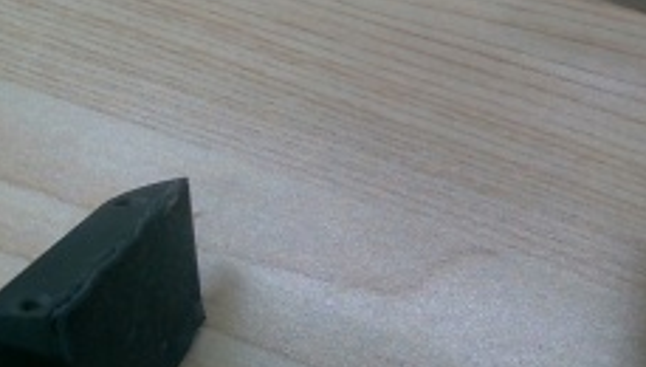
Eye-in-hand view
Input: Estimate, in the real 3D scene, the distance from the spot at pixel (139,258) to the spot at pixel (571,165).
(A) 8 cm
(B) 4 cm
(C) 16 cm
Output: (A)
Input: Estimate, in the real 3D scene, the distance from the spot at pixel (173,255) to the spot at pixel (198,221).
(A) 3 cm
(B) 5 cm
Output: (A)
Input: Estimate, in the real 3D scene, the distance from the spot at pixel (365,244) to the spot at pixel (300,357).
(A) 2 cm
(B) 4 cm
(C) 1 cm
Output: (A)
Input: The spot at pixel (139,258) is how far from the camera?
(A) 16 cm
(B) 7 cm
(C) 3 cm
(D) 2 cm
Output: (B)
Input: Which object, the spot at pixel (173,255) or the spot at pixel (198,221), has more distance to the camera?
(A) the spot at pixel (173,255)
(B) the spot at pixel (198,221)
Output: (B)
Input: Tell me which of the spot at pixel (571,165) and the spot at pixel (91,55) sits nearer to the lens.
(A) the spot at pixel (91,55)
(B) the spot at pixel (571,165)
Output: (B)
